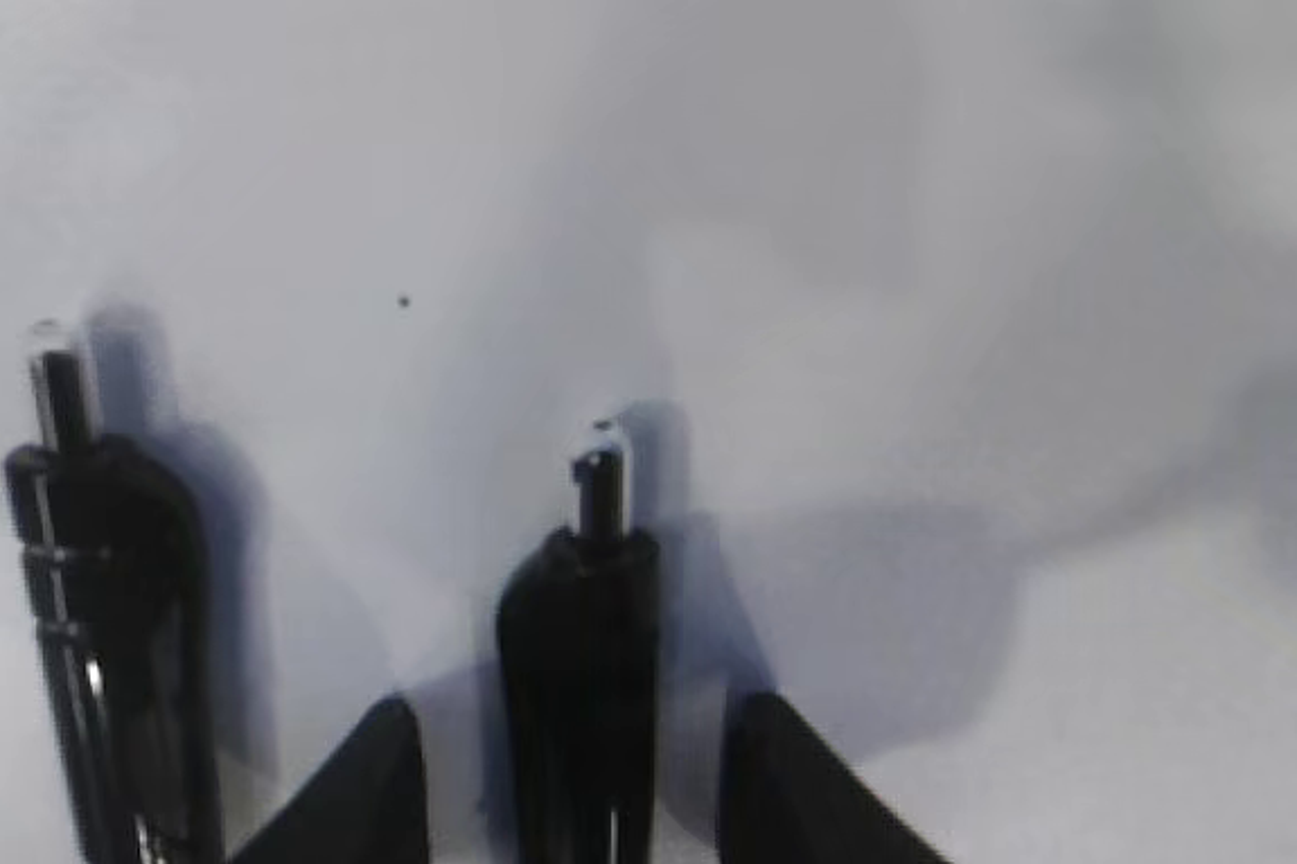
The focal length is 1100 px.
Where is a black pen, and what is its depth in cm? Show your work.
Position in the image: (578, 626)
Opposite edges: (513, 752), (653, 752)
Span in pixels = 653 − 513 = 140 px
Real span ≈ 1.4 cm
Depth = focal length × real span / span in pixels = 1100 × 1.4 / 140 = 11.0 cm
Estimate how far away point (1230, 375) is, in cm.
10.5
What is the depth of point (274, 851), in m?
0.085
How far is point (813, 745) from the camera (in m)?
0.105
